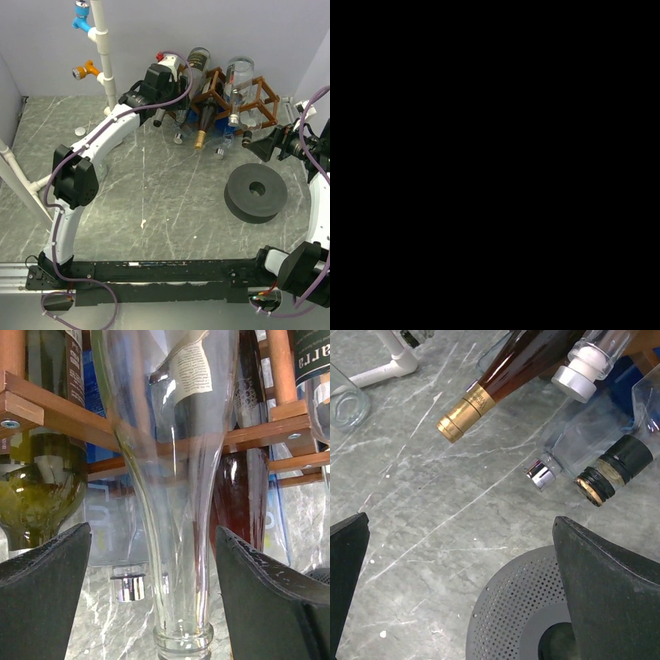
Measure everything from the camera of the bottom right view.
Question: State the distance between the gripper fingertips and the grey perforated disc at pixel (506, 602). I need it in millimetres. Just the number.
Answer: 202

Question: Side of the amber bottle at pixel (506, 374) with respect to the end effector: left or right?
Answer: right

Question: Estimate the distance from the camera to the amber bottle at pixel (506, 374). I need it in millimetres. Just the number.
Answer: 319

